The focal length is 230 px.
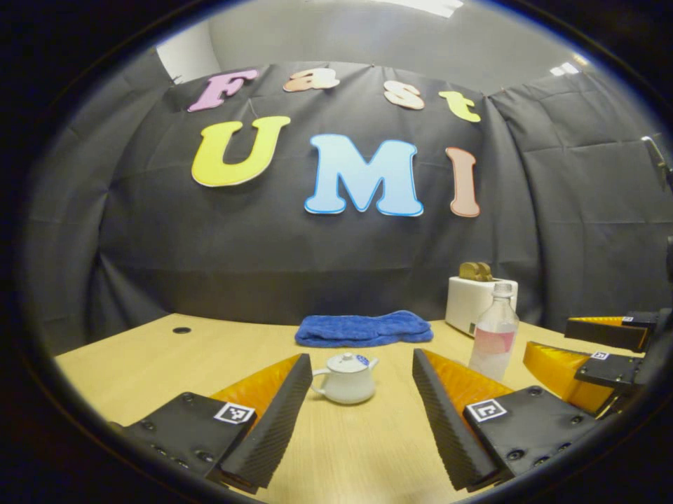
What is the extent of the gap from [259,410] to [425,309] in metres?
0.702

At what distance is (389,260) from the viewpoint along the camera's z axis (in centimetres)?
66.9

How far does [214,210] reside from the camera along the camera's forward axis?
626mm

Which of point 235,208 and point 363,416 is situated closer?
point 363,416

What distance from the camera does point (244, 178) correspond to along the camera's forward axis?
628 mm

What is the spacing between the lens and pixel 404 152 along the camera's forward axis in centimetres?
68.4

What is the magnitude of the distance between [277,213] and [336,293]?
0.326 meters

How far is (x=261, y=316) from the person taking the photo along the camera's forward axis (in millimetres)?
645

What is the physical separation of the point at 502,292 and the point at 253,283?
0.626 m

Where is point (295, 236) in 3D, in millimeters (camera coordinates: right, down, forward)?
(-121, -53, 650)

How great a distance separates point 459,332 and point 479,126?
3.272ft

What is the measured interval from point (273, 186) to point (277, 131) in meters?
0.251

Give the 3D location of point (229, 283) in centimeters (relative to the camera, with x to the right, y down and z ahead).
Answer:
(-33.4, 10.8, 63.4)

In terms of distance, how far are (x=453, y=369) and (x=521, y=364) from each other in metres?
0.384

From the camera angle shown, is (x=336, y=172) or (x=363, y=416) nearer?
(x=363, y=416)

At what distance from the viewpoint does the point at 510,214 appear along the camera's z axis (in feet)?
2.195

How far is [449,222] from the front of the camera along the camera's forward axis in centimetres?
68.4

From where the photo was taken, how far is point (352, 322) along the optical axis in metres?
0.590

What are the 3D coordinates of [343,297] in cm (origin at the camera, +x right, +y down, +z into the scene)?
(1.9, 15.7, 66.0)

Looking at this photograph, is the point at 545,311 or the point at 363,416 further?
the point at 545,311

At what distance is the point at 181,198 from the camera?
23.79 inches
